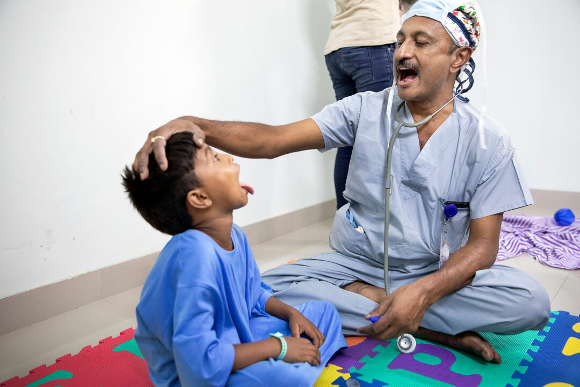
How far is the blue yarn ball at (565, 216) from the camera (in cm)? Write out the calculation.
Endpoints: (553, 217), (575, 217)
Real size ≈ 12.2 cm
Size in the image = 575 - 553 = 22 px
Focal length ≈ 460 px
Depth = focal length * real size / size in the image = 460 * 12.2 / 22 = 255.1 cm
